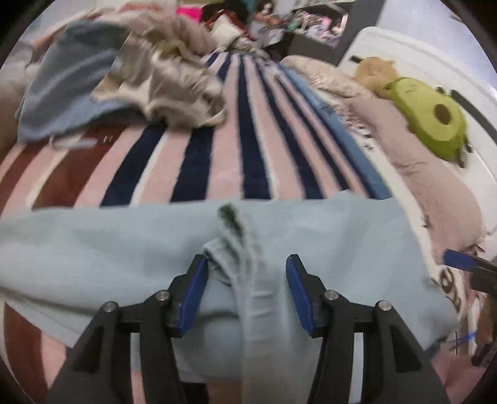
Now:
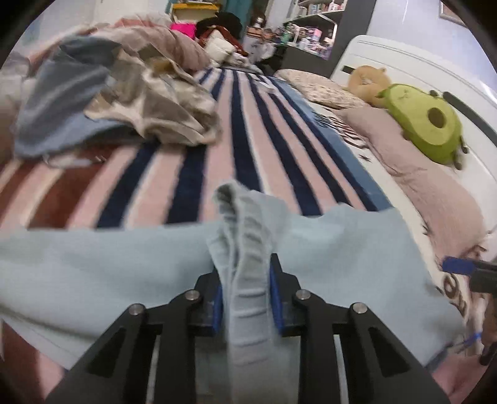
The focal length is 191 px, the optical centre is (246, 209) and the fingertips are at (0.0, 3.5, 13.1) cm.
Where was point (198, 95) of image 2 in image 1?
[204, 79]
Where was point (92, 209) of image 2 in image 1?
[98, 187]
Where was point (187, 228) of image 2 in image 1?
[195, 205]
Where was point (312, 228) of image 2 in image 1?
[315, 217]
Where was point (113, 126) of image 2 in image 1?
[119, 107]
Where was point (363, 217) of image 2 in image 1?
[365, 205]
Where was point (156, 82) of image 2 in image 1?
[163, 65]
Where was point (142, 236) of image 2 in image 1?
[148, 214]
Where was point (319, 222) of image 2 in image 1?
[321, 211]
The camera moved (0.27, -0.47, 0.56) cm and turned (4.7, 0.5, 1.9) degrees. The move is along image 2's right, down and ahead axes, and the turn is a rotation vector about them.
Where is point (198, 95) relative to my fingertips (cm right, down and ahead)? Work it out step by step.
In image 1: (204, 79)
Lens distortion: too large to triangulate
Depth ≈ 25.5 cm
Right of the camera ≈ -7.6 cm
Down from the camera ≈ -17.8 cm
From the fingertips = (right, down, depth) − fingertips = (-7.6, -17.8, 25.5) − (0.0, 3.5, 13.1) = (-7.6, -21.3, 12.4) cm
Between the fingers? no
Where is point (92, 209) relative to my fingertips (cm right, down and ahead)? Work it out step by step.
In image 1: (98, 187)
Lens distortion: too large to triangulate
Depth ≈ 14.7 cm
Right of the camera ≈ -15.7 cm
Down from the camera ≈ 0.0 cm
From the fingertips = (right, down, depth) − fingertips = (-15.7, 0.0, 14.7) − (0.0, 3.5, 13.1) = (-15.7, -3.5, 1.6) cm
Between the fingers? no
